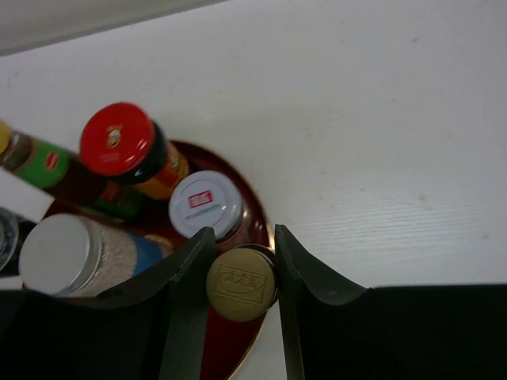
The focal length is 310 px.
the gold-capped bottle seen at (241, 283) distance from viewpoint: 4 in
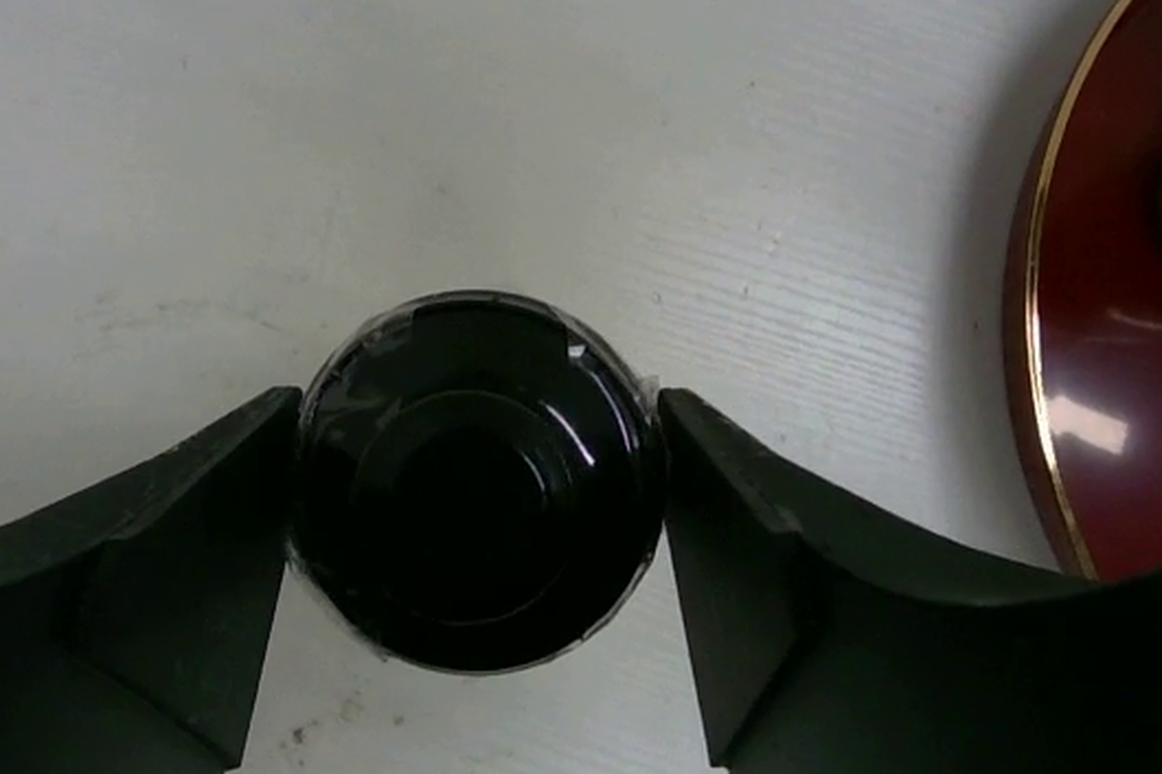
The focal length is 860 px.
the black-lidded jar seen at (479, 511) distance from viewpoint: 5 in
